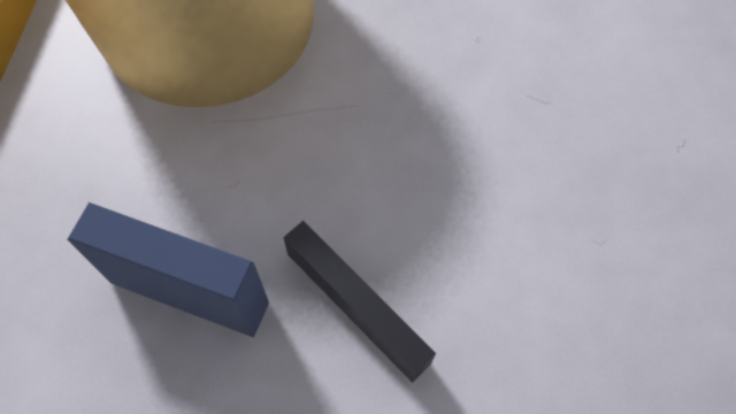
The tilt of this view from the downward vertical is 24°.
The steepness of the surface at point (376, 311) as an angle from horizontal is 0°.
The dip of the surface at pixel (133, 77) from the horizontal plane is 86°.
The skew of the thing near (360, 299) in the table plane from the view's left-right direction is 46°.
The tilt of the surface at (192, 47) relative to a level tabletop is 87°.
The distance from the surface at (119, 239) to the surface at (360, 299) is 84 millimeters.
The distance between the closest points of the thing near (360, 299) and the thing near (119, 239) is 18 millimeters.
